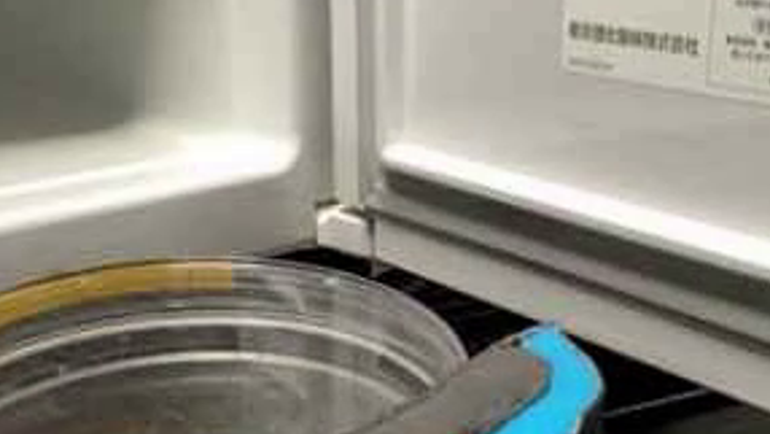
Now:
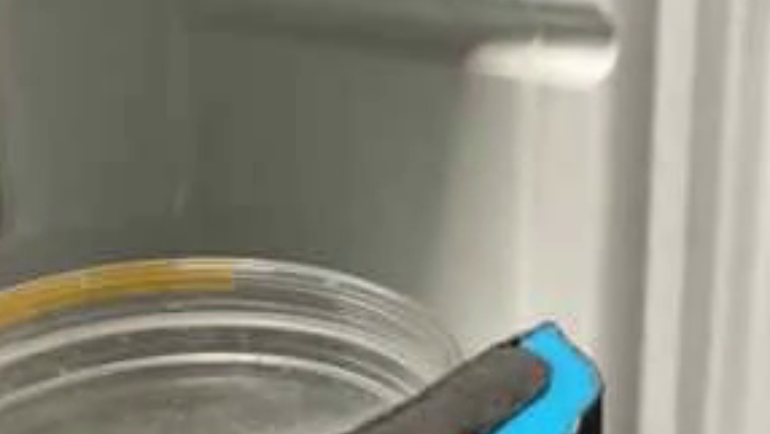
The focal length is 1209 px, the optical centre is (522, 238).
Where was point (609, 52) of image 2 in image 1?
out of view
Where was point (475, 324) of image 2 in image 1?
[196, 37]
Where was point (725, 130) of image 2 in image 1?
out of view
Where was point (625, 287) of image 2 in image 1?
out of view
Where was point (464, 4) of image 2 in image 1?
out of view
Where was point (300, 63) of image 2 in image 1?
out of view
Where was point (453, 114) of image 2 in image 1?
out of view
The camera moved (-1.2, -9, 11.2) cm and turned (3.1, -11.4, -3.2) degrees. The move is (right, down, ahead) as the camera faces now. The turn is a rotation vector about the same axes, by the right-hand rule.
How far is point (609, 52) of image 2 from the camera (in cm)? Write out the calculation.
In image 1: out of view, so can't triangulate
Depth by eye ≈ 35.1 cm
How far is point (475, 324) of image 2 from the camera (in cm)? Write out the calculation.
In image 1: (196, 37)
Lens distortion: small
With the camera's turn undone = (196, 37) rotated by (-3.1, 11.4, 3.2) degrees = (455, 99)
Shift in y = 99 - 324 = -225 px
Pixels from centre = 99 - 238 = -139 px
Depth = (focal length × move down - pixels from centre × move ahead) / shift = (1209 × (-9) - (-139) × 11.2) / (-225) = (-10881 - (-1556.8)) / (-225) = -9324.2 / (-225) = 41.4 cm
